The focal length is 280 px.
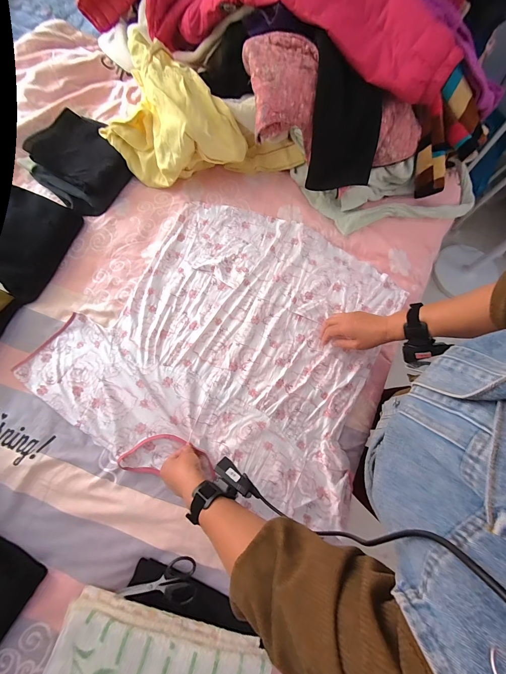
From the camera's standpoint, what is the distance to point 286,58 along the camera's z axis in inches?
21.05

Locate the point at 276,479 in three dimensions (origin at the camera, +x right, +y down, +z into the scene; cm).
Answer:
(4.5, 27.7, 54.7)

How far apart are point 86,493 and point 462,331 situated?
0.712 metres

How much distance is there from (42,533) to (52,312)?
436 millimetres

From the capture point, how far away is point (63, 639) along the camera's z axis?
1.346ft

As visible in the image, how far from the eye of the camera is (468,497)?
0.219m

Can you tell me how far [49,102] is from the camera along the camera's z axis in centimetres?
76.8

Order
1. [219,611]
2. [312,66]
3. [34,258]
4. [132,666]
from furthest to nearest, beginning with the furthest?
[34,258] > [312,66] > [219,611] > [132,666]

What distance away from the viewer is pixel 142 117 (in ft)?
2.170

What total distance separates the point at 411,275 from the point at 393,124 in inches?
13.05

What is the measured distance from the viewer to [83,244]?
26.85 inches

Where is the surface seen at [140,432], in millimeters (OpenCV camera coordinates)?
(-222, 190, 559)

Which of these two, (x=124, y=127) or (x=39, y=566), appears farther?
(x=124, y=127)

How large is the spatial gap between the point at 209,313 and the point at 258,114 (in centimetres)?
40.1

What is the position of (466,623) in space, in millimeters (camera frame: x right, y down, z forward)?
(121, 162, 160)

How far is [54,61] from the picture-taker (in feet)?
2.546

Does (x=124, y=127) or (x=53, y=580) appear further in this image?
(x=124, y=127)

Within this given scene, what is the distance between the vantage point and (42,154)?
2.227ft

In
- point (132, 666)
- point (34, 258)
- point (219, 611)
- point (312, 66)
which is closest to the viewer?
point (132, 666)

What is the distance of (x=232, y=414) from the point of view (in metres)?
0.586

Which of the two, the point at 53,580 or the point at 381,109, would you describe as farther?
the point at 381,109

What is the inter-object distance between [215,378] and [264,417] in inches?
5.12

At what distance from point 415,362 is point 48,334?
0.761m
